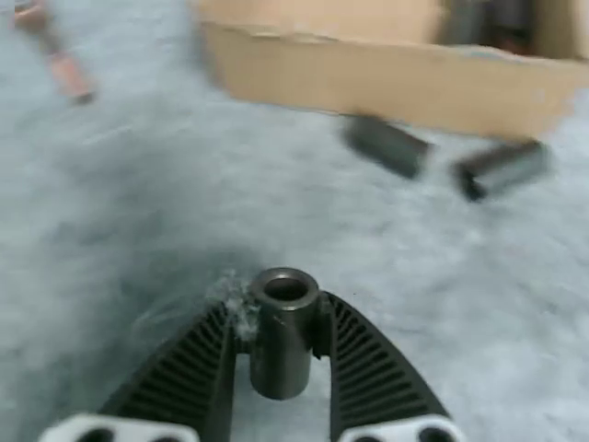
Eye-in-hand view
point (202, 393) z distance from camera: 3 inches
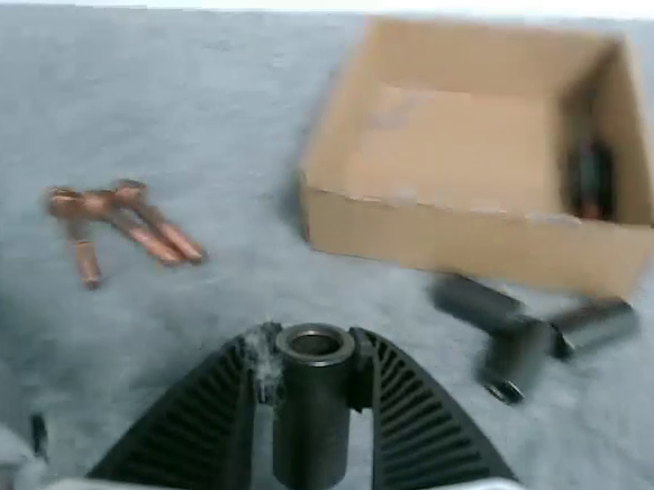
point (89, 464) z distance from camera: 8 inches
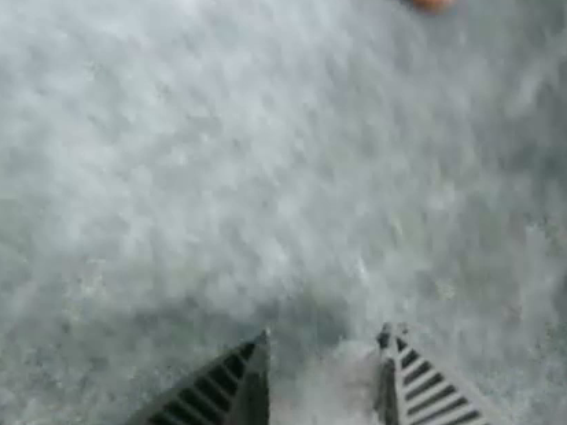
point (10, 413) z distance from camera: 6 inches
